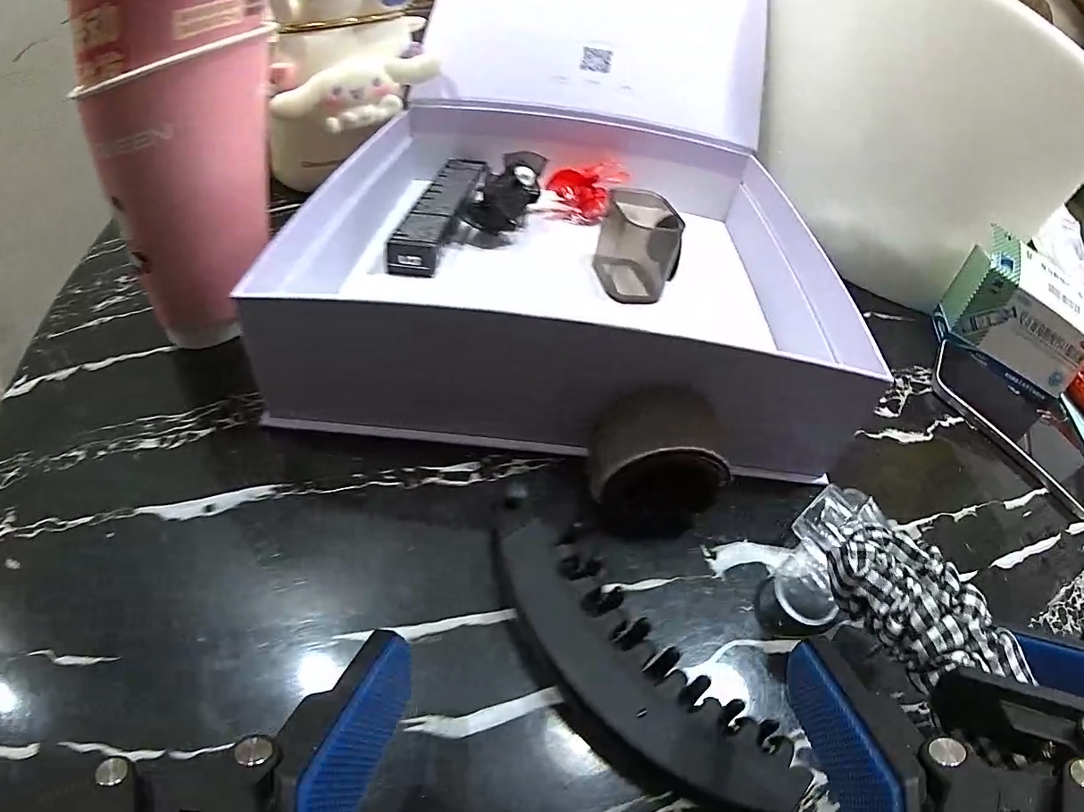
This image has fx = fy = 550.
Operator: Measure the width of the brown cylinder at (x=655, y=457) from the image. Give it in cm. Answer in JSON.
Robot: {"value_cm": 4.3}
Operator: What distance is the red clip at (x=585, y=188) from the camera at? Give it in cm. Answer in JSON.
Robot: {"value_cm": 28.8}
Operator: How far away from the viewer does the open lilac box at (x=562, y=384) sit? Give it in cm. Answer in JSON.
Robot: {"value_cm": 17.0}
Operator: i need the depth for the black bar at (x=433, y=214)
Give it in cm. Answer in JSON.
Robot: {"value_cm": 24.4}
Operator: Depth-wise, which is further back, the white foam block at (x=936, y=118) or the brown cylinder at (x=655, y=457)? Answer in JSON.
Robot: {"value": "white foam block"}
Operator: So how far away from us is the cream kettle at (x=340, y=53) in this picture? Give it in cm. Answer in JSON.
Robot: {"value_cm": 20.7}
